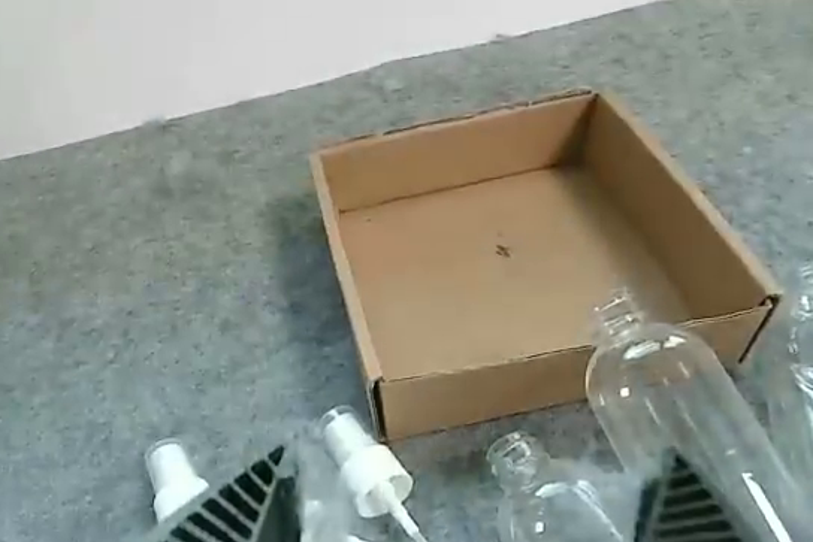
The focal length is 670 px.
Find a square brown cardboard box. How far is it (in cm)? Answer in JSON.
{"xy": [481, 232], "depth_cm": 33.5}
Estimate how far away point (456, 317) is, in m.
0.30
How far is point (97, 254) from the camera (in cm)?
36.8
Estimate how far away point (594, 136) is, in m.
0.34
